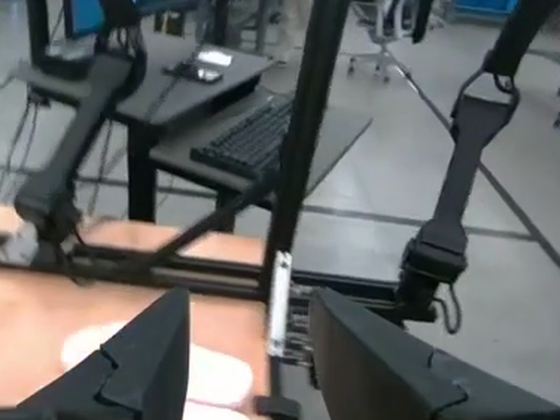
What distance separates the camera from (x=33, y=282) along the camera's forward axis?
0.722 meters

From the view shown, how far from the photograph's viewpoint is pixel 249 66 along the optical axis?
1.349 metres

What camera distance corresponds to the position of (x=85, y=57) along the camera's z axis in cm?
107.7

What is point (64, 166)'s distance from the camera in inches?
27.42

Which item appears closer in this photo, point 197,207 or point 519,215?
point 197,207

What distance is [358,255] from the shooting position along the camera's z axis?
95.84 inches

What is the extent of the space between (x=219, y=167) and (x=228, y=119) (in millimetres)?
224

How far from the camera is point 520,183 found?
353.9cm

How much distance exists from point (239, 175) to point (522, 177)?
3191mm

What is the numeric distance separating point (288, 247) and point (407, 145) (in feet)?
10.184

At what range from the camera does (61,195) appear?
27.08 inches

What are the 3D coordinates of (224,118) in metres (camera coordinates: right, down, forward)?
(-0.140, -0.223, 1.178)

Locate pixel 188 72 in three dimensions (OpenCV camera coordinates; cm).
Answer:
(-23.8, -35.2, 122.5)

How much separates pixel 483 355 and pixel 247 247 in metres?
1.535

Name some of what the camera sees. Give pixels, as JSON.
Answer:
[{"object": "pink slides", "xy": [194, 382]}]

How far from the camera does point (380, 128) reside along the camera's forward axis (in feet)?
12.666

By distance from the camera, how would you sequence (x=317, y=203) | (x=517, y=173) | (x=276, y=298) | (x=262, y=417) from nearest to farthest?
(x=262, y=417) → (x=276, y=298) → (x=317, y=203) → (x=517, y=173)

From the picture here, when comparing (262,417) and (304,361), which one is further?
(304,361)
